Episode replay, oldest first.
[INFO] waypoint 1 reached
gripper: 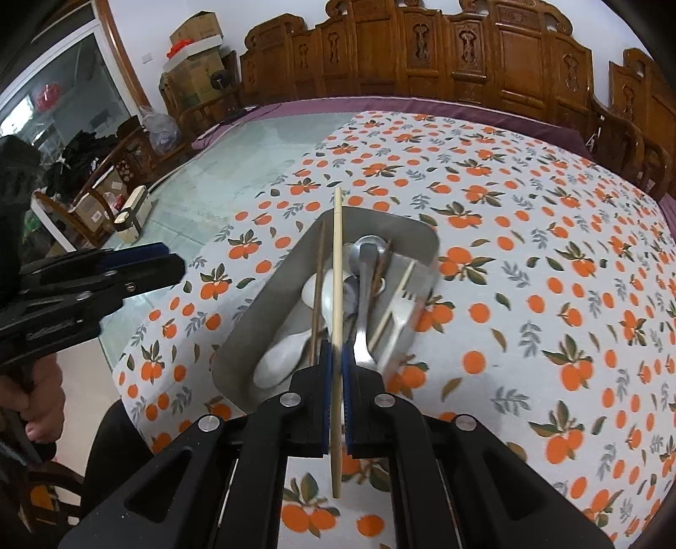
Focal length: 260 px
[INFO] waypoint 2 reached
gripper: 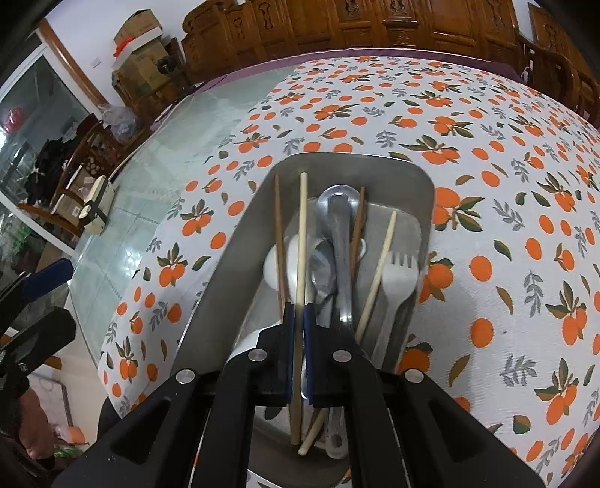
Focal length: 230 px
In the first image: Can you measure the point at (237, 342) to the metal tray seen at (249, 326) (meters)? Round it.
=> My estimate is 0.02 metres.
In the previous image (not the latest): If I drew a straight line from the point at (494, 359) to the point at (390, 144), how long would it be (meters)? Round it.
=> Just about 0.41 metres.
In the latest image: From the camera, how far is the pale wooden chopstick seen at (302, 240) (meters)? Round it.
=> Roughly 0.14 metres.
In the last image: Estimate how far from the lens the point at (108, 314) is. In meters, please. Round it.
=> I'd estimate 0.26 metres.
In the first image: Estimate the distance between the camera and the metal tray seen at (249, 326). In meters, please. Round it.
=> 0.21 metres.
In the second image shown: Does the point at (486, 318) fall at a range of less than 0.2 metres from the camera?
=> Yes.
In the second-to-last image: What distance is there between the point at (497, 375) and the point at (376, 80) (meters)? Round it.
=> About 1.38 metres.
